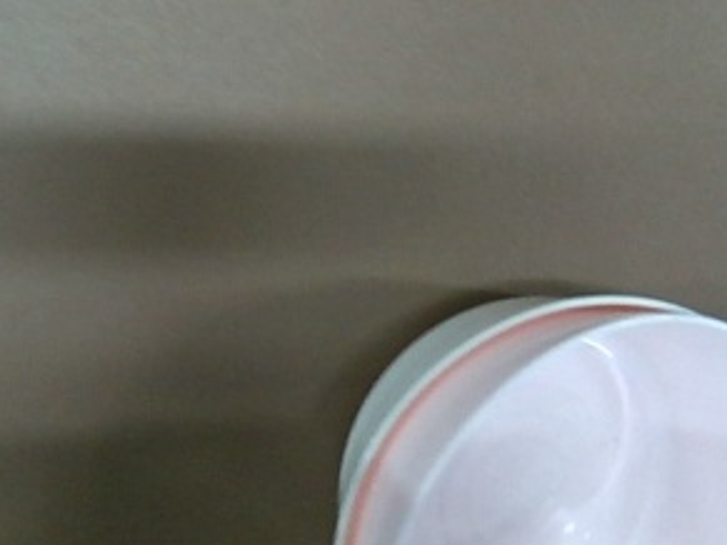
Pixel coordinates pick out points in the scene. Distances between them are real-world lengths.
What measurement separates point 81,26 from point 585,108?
0.125 meters

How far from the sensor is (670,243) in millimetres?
262

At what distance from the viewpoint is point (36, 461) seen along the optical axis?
0.234 m

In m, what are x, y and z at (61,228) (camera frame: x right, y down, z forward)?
(-0.070, -0.010, 0.222)

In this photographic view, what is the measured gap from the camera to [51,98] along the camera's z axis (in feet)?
0.701

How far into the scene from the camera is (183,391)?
0.783ft

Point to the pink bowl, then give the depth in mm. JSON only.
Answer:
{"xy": [590, 536], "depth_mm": 267}

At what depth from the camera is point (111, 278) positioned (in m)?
0.227

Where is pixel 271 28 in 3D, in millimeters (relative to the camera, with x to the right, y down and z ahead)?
(-21, -57, 222)

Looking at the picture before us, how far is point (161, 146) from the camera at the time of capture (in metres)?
0.222

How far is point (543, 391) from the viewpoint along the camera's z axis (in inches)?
10.05

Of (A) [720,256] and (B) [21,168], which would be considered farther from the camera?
(A) [720,256]

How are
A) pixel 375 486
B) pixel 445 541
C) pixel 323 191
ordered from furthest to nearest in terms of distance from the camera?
pixel 445 541 > pixel 323 191 > pixel 375 486

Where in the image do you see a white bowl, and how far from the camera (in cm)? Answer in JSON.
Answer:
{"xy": [403, 396], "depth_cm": 22.3}

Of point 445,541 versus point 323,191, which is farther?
point 445,541

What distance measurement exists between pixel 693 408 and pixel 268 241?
0.381ft

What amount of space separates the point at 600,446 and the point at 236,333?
102 millimetres

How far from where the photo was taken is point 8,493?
0.768 feet
